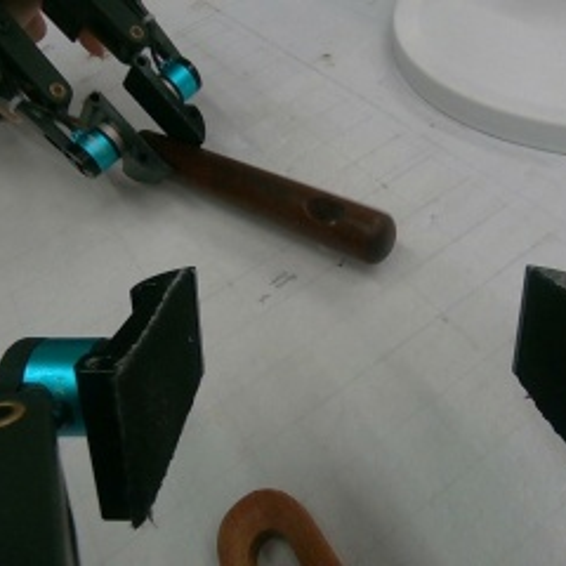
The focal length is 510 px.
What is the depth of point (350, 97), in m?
0.241
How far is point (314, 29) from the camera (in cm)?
28.7
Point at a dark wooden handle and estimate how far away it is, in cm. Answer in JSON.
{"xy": [279, 199], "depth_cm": 18.4}
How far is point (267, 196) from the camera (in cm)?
18.6
